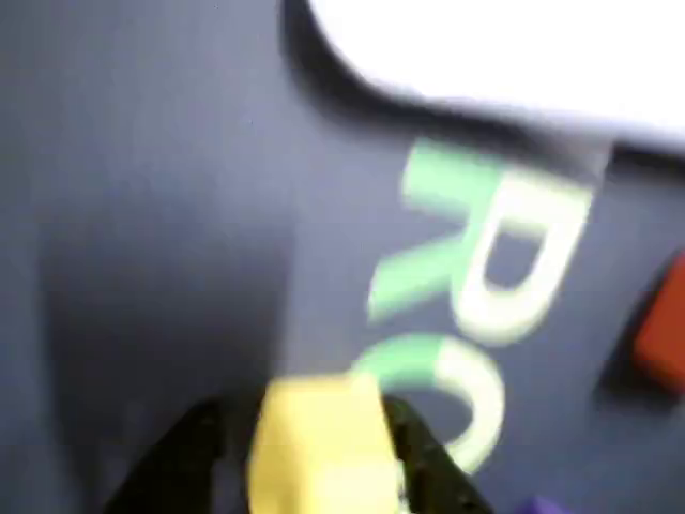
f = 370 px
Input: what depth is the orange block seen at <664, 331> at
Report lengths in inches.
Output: roughly 3.3 inches
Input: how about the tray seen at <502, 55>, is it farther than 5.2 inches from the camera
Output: no
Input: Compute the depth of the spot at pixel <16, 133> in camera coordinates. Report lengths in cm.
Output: roughly 7.3 centimetres
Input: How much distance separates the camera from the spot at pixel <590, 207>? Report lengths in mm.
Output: roughly 83 millimetres
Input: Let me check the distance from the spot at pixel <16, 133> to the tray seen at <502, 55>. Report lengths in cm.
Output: roughly 9.5 centimetres
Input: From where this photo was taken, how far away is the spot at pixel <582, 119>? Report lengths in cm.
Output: roughly 7.1 centimetres
